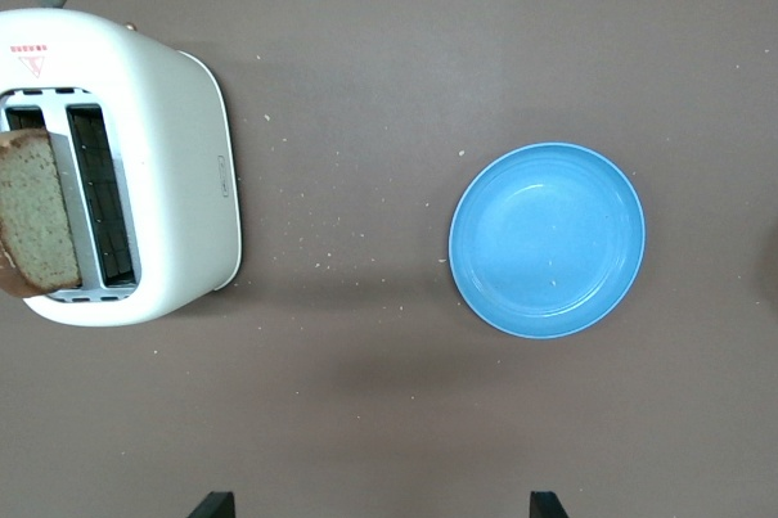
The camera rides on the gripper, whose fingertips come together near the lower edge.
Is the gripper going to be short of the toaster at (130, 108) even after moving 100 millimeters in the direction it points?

Yes.

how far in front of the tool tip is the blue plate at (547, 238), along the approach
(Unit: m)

0.366 meters.

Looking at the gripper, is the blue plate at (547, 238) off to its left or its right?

Right.

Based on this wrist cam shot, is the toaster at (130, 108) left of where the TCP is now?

Yes.

